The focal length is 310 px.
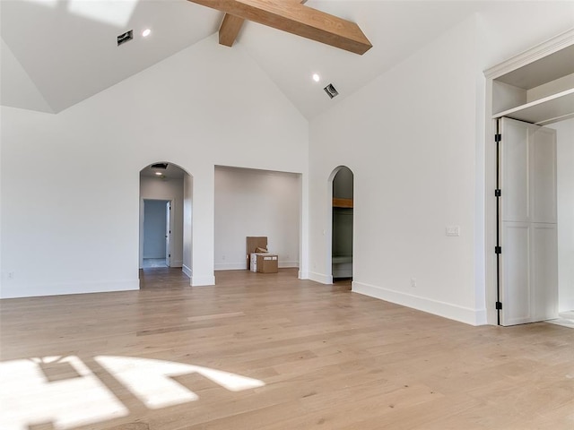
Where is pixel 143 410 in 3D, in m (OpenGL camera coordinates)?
(-0.86, -1.18, -1.87)

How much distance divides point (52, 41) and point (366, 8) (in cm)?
415

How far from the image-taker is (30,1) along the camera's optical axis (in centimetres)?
331

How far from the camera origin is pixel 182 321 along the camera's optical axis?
146 inches

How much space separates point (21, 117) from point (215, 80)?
331cm

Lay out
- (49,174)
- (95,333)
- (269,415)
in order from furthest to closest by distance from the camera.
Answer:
(49,174) > (95,333) > (269,415)

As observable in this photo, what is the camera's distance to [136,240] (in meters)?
5.62

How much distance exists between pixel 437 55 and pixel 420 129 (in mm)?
959

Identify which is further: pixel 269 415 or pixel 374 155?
pixel 374 155

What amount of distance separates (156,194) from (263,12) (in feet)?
22.0

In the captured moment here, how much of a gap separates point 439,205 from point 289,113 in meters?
4.14

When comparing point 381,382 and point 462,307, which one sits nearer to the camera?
point 381,382

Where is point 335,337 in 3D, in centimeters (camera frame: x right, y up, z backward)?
(50, -125, -319)

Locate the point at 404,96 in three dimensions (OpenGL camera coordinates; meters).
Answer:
(1.77, 1.78, -4.68)

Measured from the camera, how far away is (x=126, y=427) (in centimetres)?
170

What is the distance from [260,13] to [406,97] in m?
2.37

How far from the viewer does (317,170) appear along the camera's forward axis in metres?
6.87

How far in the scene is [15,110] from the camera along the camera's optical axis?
4902 millimetres

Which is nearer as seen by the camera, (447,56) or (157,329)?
(157,329)

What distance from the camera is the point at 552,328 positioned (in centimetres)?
364

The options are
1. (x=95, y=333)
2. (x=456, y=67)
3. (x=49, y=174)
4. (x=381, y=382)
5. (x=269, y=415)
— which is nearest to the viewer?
(x=269, y=415)

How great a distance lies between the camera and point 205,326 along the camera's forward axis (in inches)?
138

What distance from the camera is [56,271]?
511 centimetres
